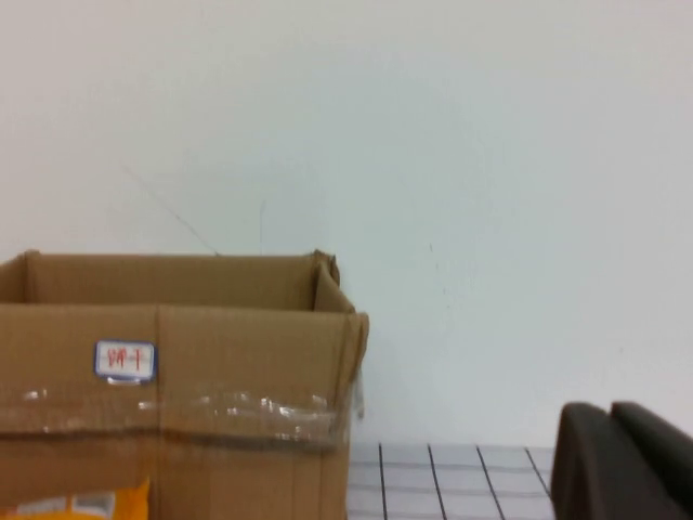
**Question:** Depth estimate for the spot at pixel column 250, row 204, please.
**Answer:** Somewhere near 23.3 inches.

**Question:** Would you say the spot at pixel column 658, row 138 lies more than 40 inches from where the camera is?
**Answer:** nope

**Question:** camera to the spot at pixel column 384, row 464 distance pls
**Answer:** 23.4 inches or so.

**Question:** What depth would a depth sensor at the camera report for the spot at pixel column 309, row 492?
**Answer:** About 17.8 inches from the camera.

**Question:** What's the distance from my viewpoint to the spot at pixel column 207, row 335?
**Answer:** The camera is 16.3 inches from the spot at pixel column 207, row 335.

